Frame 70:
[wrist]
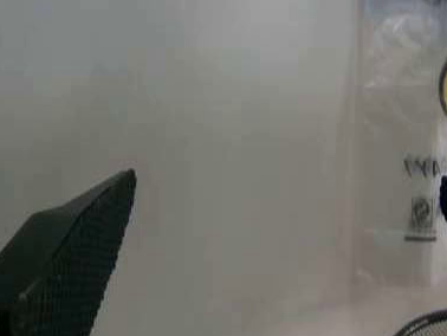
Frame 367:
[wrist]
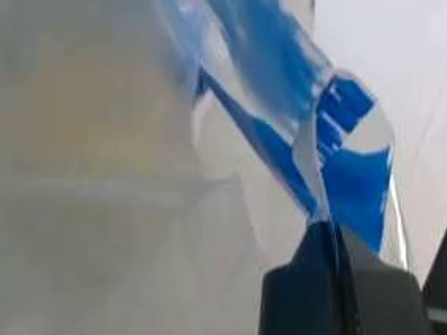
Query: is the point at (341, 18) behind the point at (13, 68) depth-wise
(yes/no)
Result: Yes
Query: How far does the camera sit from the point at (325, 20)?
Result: ~43.2 centimeters
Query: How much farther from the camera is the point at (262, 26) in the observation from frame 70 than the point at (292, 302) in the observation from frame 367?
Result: 34.9 centimeters
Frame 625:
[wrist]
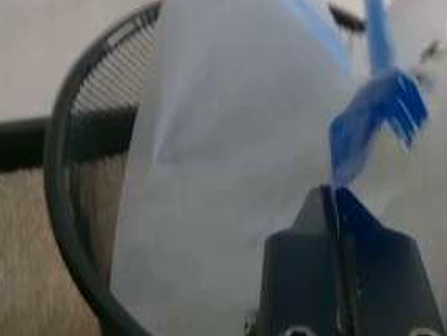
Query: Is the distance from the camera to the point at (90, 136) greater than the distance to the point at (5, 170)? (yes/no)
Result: No
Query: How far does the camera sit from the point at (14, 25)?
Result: ~50.3 centimeters
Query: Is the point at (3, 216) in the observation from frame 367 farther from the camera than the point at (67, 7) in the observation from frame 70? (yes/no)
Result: No
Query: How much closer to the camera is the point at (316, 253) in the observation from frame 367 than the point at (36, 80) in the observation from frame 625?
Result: 41.3 centimeters
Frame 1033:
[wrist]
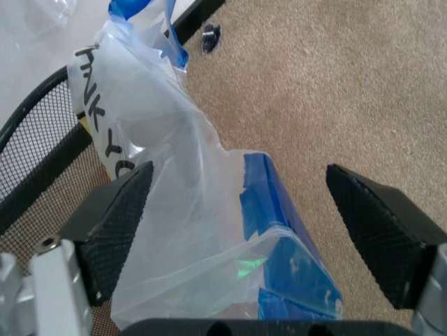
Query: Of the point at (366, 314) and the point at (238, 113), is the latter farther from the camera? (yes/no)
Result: Yes
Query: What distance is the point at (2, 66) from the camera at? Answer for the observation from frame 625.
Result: ~52.1 centimeters
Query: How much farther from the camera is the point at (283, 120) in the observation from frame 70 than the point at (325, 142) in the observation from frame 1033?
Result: 7.3 centimeters
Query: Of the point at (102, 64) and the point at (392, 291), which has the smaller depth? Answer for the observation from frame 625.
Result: The point at (392, 291)
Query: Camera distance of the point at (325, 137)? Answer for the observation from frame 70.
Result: ~49.2 centimeters
